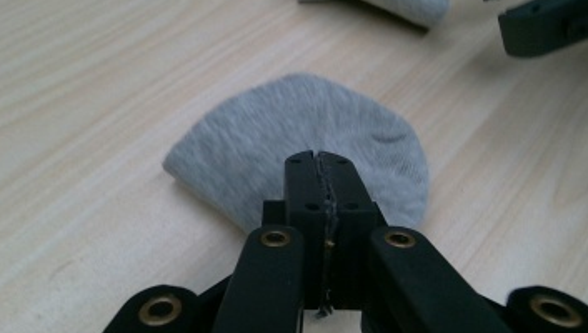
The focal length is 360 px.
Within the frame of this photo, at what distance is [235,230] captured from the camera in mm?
136

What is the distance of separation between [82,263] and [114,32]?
0.396 ft

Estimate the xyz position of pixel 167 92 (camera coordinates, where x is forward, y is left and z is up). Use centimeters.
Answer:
(16.6, 5.9, 3.4)

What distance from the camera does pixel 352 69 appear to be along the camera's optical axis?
18.1 cm

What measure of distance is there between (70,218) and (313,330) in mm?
98

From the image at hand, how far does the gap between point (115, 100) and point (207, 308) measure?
13.2cm

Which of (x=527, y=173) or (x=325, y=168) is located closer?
(x=325, y=168)

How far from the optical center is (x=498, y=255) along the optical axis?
13.8 centimetres

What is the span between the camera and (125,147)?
0.150 m

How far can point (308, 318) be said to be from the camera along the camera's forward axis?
0.121 metres

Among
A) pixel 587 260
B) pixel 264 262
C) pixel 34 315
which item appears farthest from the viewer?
pixel 587 260

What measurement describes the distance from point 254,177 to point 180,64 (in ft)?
0.318

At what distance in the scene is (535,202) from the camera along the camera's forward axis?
15.0 cm

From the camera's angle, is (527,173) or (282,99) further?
(527,173)

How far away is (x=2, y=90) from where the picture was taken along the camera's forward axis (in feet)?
0.526

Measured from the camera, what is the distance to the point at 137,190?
0.141 meters

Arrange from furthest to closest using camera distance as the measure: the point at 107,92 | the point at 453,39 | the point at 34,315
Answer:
the point at 453,39
the point at 107,92
the point at 34,315

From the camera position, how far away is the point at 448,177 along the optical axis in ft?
0.503

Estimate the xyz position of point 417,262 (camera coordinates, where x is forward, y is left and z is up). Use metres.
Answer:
(0.064, -0.021, -0.017)

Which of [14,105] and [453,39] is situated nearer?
[14,105]

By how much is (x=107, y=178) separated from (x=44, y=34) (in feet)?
0.320

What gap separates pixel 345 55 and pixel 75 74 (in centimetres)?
13.2

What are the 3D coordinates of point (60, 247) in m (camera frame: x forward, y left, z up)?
(0.128, 0.084, -0.029)
